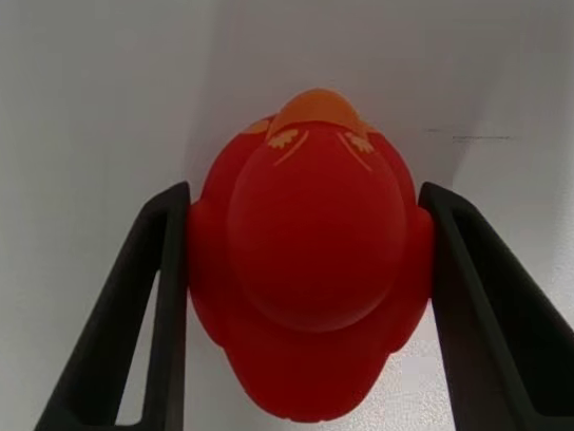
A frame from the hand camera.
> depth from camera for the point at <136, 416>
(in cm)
13.9cm
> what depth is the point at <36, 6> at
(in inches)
4.8in
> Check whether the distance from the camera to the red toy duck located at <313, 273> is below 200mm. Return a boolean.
true
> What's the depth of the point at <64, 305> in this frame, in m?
0.135m
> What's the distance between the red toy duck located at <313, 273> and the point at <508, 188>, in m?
0.047m
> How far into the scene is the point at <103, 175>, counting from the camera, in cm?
13.0cm
